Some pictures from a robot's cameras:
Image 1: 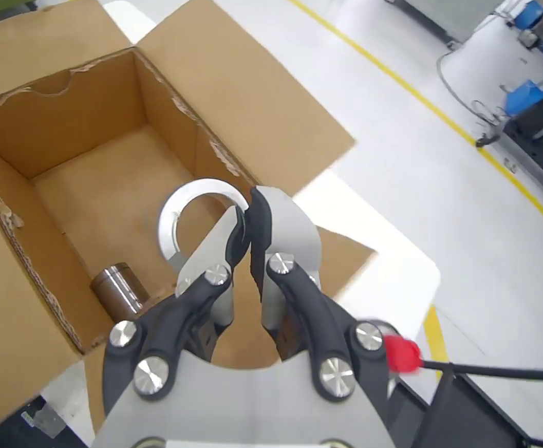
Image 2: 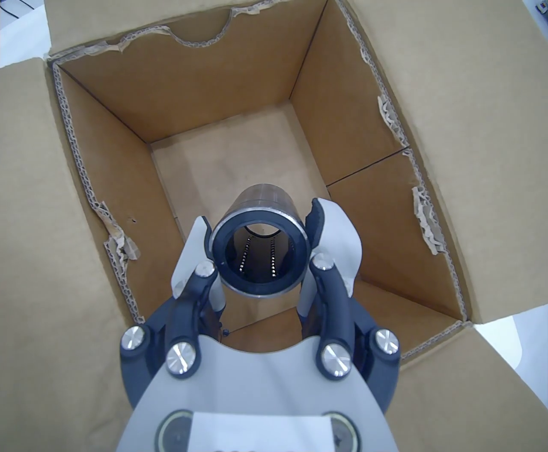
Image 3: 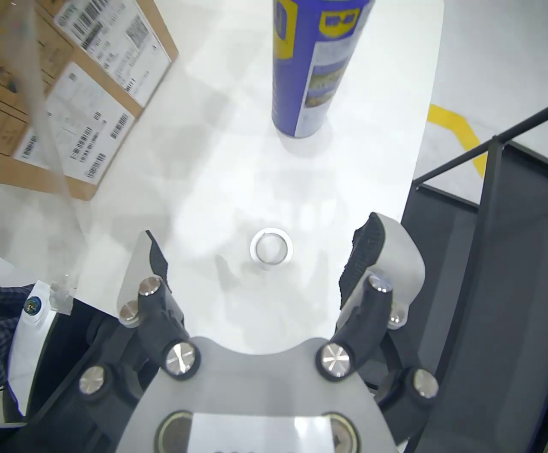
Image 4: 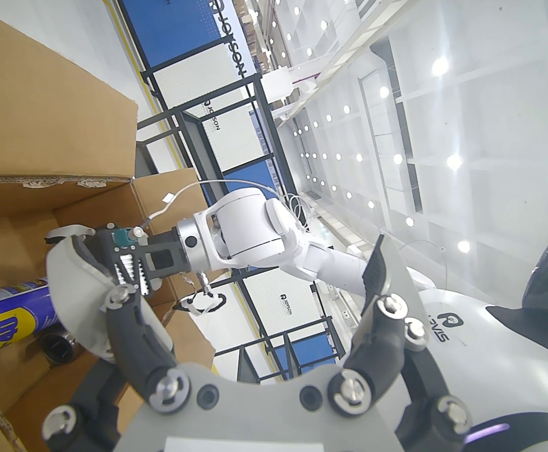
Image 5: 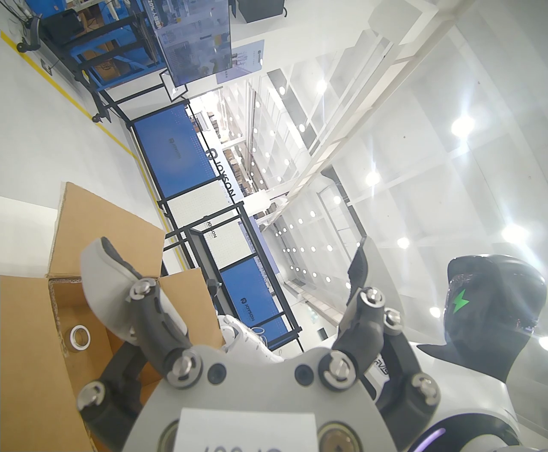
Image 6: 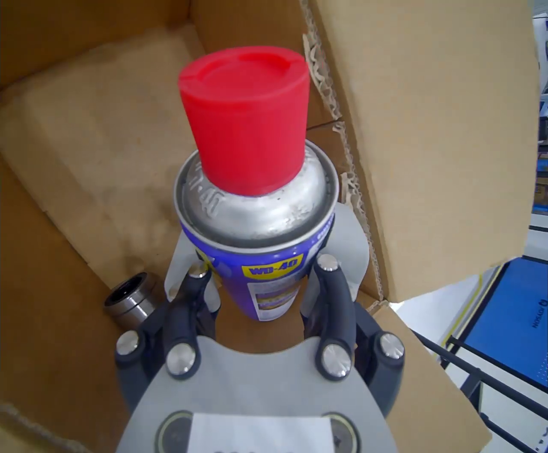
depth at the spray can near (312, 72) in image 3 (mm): 147
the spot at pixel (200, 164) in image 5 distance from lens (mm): 3360
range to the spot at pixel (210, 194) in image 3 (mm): 251
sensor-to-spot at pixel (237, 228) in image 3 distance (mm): 246
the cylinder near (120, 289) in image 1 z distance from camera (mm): 305
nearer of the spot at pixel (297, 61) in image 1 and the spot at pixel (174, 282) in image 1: spot at pixel (174, 282) in image 1
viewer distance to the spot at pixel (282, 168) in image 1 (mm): 284
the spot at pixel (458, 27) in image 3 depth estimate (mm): 957
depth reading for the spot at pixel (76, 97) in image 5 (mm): 1948
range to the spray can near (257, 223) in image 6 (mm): 69
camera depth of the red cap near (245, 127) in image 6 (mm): 51
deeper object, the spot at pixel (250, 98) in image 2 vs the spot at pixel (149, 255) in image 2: spot at pixel (250, 98) in image 2
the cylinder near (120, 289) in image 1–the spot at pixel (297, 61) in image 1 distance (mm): 1844
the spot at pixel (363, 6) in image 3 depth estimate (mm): 102
